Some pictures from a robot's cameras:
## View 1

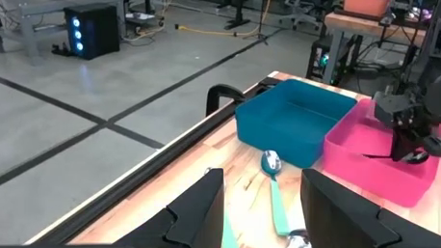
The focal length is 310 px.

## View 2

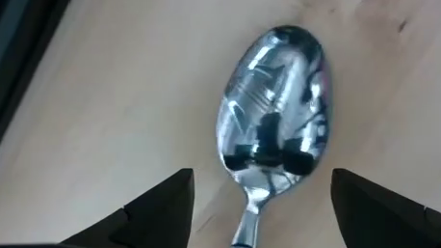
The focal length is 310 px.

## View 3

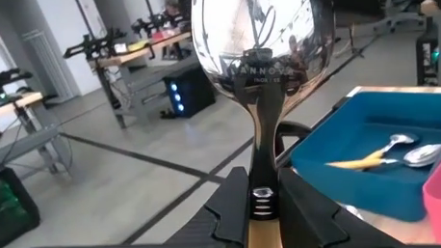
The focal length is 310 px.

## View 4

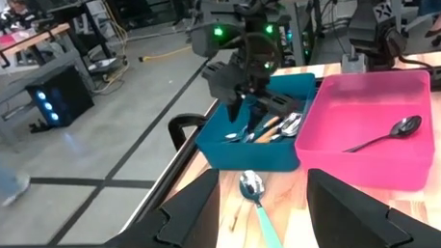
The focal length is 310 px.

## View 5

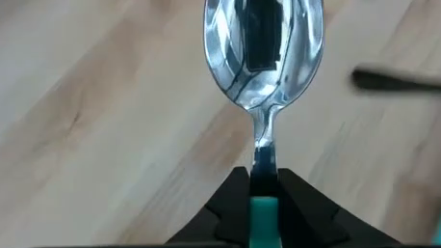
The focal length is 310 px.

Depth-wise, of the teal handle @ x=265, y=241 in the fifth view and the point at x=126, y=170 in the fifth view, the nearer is the teal handle @ x=265, y=241 in the fifth view.
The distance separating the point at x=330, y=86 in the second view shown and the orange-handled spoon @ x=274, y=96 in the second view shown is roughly 2.2 cm.
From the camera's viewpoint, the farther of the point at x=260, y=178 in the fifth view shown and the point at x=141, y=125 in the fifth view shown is the point at x=141, y=125 in the fifth view shown.
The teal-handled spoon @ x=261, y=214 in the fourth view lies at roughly 45.0 cm from the camera.
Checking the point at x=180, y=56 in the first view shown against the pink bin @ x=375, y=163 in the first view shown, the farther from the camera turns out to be the point at x=180, y=56 in the first view shown.
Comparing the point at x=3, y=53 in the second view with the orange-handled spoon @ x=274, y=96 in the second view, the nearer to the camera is the orange-handled spoon @ x=274, y=96 in the second view.
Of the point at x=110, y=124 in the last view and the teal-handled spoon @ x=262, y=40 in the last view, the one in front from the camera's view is the teal-handled spoon @ x=262, y=40 in the last view.
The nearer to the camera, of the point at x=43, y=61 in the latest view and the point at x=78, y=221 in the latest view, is the point at x=78, y=221 in the latest view.
